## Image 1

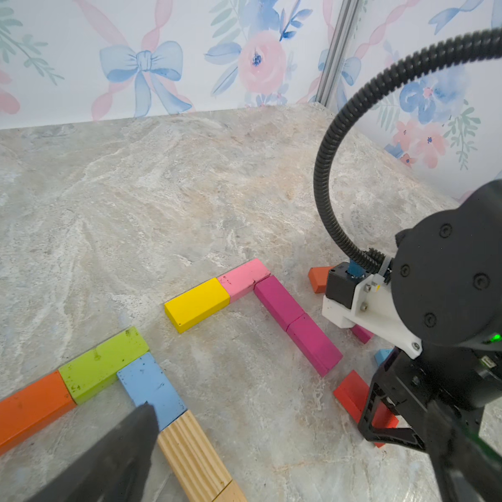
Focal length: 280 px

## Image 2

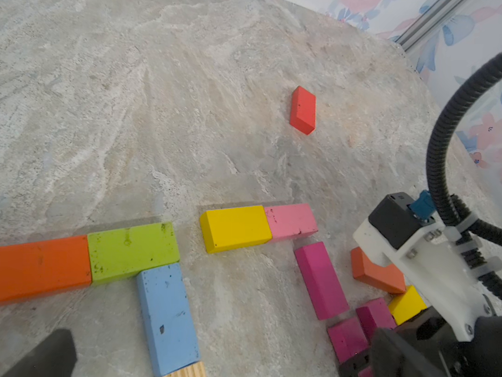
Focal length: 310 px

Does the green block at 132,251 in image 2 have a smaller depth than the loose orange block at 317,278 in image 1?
yep
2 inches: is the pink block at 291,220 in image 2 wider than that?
nope
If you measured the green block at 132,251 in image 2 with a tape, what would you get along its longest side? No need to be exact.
2 inches
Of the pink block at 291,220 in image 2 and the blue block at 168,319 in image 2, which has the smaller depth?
the blue block
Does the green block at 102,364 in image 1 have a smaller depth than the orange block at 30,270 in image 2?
nope
